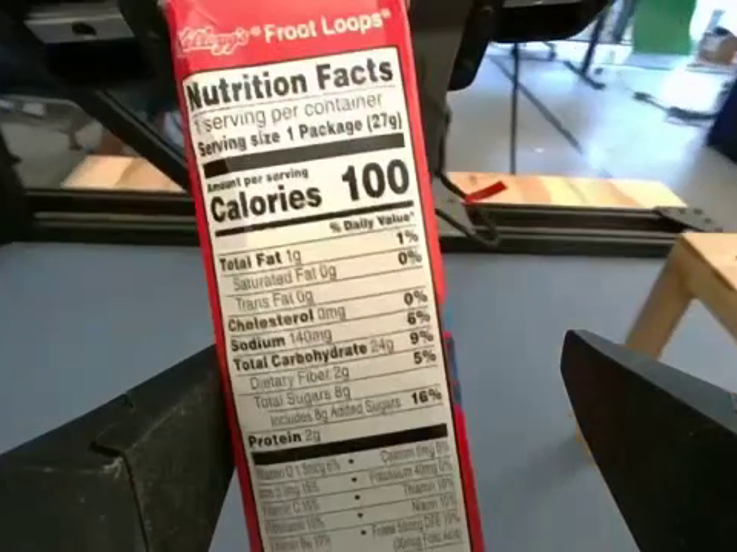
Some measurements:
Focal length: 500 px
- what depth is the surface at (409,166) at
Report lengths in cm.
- 8.3 cm
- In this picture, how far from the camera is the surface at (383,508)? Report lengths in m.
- 0.087 m
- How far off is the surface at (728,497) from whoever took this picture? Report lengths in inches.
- 2.5 in
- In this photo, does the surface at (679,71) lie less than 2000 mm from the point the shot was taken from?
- no
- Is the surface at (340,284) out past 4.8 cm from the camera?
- yes
